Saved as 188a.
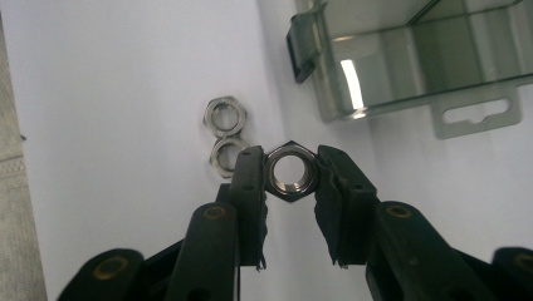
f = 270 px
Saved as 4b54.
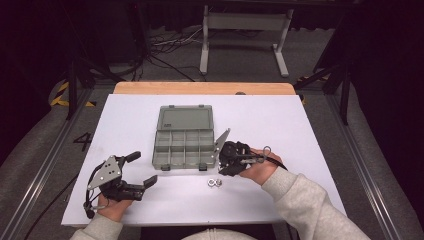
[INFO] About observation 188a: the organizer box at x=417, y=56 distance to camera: 6.2 in
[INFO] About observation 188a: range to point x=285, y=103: 6.1 in
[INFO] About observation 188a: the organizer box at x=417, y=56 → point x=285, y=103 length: 3.2 in
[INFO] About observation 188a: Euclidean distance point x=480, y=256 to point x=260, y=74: 6.6 in
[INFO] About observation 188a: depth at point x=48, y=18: 5.9 in
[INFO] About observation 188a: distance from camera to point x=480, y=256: 6.3 in
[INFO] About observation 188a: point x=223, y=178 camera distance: 6.0 in
